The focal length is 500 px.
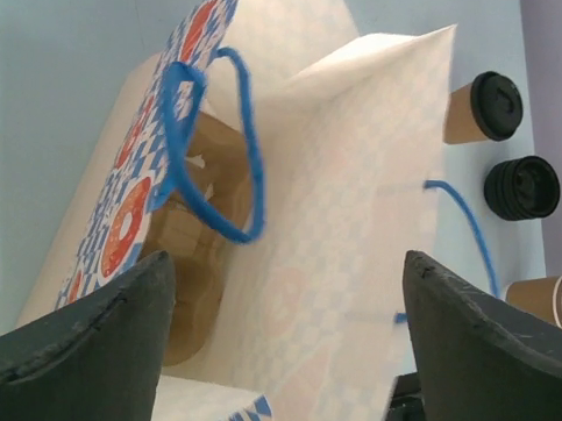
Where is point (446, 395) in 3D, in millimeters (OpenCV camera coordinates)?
(36, 41, 109)

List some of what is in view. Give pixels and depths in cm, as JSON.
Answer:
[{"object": "coffee cup", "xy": [476, 112], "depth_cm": 59.7}]

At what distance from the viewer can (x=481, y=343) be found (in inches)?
3.50

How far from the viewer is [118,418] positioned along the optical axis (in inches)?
4.06

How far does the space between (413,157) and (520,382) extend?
22.7cm

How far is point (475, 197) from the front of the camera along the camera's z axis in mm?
720

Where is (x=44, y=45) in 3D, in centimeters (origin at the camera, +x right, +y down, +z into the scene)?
(-20.4, -14.2, 43.2)

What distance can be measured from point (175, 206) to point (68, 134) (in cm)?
11.0

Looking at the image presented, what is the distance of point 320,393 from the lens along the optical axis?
0.272 m

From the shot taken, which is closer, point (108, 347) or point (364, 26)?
point (108, 347)

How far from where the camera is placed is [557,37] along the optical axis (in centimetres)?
85.8

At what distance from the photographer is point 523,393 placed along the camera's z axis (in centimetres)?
7.3

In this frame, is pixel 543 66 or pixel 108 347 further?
pixel 543 66

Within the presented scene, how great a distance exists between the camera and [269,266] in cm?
37.6

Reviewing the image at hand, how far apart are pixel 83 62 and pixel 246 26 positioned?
0.205m

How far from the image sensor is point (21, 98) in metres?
0.418

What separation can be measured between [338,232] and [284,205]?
8.6cm

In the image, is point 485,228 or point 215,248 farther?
point 485,228
